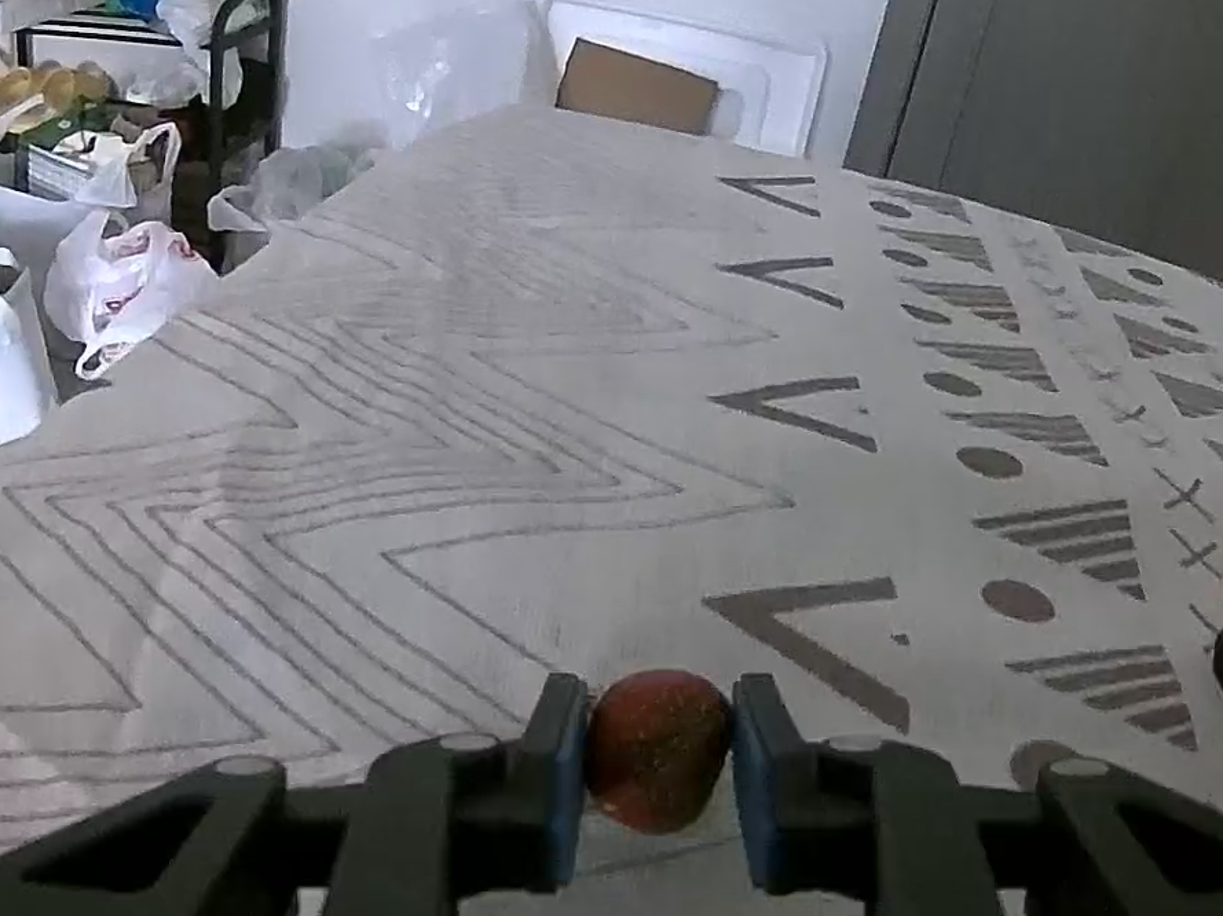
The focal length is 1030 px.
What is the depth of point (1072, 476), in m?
0.274
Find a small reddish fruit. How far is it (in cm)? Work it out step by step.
Position in the image: (659, 750)
Endpoints: (647, 833), (666, 668)
Size in the image = √((666 − 647)² + (833 − 668)²) = 166 px
Real size ≈ 2.3 cm
Distance = focal length × real size ÷ size in the image = 1030 × 2.3 ÷ 166 = 14.3 cm
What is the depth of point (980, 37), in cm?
149.6
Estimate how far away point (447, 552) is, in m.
0.207
